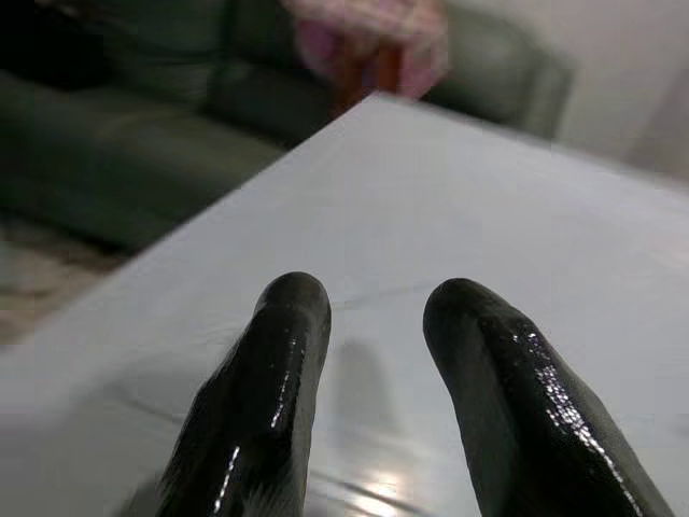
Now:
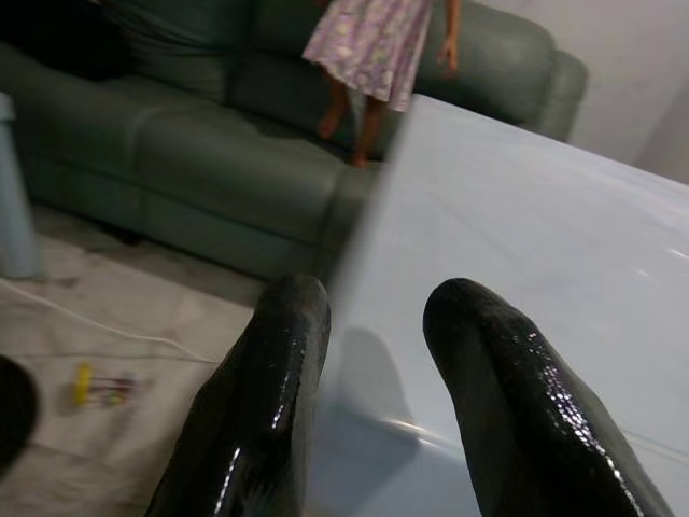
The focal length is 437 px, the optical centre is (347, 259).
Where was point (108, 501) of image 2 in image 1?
out of view
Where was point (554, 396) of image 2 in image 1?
on the gripper
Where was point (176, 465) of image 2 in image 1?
on the gripper
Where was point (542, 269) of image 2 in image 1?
[416, 263]
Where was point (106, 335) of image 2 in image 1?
hidden
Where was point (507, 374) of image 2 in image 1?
on the gripper
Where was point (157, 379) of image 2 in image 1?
hidden
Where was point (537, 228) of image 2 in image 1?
[441, 220]
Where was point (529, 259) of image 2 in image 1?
[406, 251]
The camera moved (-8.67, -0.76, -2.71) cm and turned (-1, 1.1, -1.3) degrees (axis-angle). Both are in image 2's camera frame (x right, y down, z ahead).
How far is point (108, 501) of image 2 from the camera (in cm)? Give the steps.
Match in image 1: out of view, so can't triangulate
Depth ~ 80.3 cm
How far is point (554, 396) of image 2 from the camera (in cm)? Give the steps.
Match in image 1: it moves with the camera, so can't triangulate
Depth ~ 6.1 cm
